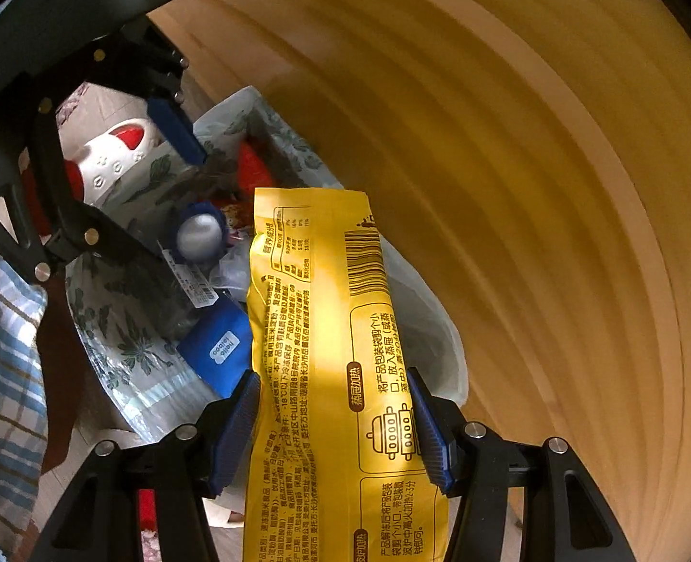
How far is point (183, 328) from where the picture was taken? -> 20.2 cm.
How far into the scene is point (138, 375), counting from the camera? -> 16.6 cm.
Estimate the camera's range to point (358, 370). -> 9.4 cm.
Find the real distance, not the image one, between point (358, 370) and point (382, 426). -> 2.0 cm.
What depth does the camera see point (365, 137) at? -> 11.7 cm.
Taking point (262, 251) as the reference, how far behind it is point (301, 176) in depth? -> 4.5 cm.
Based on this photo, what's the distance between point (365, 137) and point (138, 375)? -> 20.9 cm.
